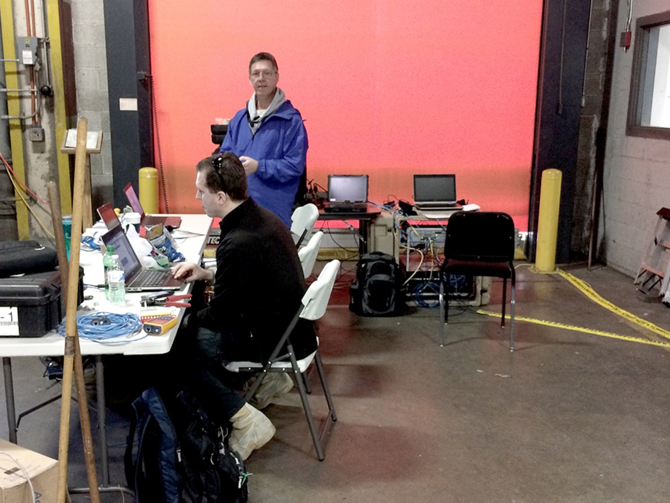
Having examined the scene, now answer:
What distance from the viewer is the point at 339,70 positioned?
21.4 feet

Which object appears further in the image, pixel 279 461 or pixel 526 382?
pixel 526 382

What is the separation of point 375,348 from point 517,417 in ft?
3.71

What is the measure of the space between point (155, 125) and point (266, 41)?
1.20 m

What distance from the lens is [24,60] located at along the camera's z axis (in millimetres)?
5982

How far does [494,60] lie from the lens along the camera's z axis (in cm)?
651

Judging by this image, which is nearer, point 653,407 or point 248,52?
point 653,407

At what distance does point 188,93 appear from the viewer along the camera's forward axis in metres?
6.44

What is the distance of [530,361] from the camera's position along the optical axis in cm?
415

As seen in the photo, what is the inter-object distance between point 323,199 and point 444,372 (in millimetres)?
2031

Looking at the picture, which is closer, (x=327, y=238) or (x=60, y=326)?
(x=60, y=326)

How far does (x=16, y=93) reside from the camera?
616 cm

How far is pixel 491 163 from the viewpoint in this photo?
21.9 feet

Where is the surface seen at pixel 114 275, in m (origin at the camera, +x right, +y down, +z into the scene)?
(-0.89, 0.10, 2.98)

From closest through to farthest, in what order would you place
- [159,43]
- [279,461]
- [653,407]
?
1. [279,461]
2. [653,407]
3. [159,43]

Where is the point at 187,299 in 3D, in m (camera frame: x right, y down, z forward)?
(-0.56, 0.18, 2.78)

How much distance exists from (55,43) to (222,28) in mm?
1370

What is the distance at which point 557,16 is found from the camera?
6252mm

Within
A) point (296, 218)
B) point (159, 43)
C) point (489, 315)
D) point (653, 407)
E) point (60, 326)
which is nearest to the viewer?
point (60, 326)

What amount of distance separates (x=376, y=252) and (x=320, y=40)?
2263 mm

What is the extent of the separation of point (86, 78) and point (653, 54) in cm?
475

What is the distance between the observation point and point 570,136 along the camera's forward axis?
252 inches

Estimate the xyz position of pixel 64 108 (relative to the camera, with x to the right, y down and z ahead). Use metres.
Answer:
(-2.28, -1.20, 6.22)
